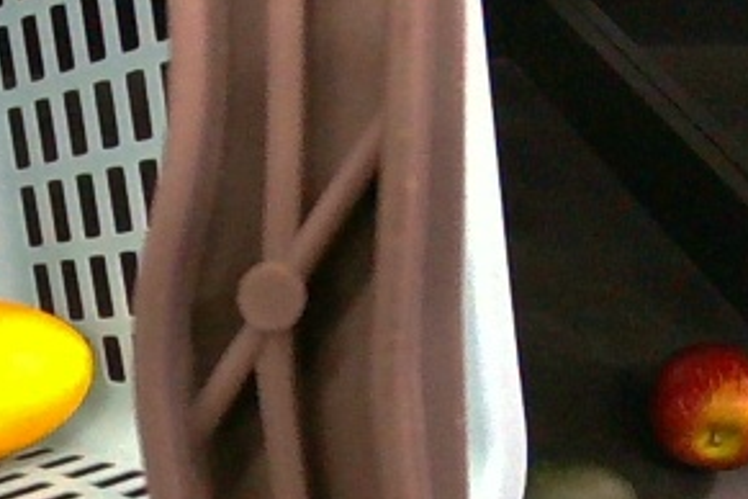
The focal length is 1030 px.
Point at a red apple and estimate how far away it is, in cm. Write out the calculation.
Pixel: (710, 397)
Opposite edges: (714, 345), (714, 469)
Apparent span = 469 - 345 = 124 px
Physical span ≈ 8.4 cm
Distance from the camera = focal length * physical span / apparent span = 1030 * 8.4 / 124 = 69.8 cm
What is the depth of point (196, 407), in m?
0.07
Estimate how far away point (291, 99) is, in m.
0.07
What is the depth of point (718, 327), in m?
0.81
